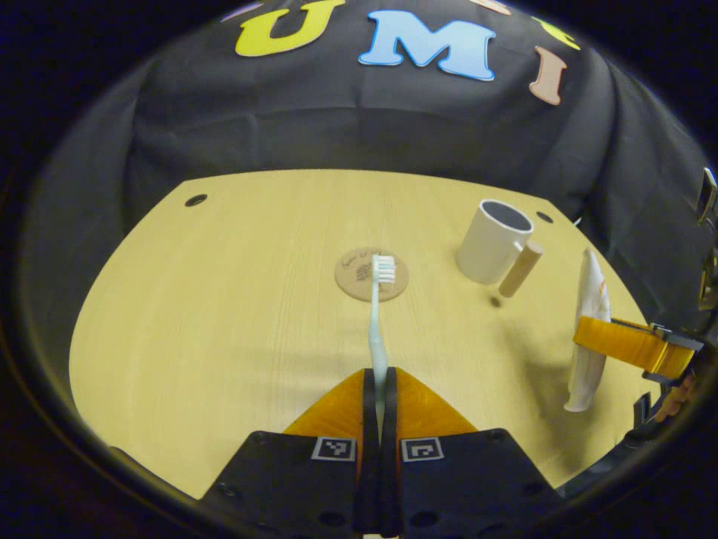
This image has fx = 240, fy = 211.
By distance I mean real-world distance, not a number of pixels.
how far apart point column 362, row 129 and point column 342, row 335
Round it.
That's roughly 0.64 m.

From this vantage point, how far off is point column 461, row 293? Round it.
Maybe 0.32 m.

From where this photo was taken, how far away is point column 215, row 279? Round it.
About 0.31 m from the camera.

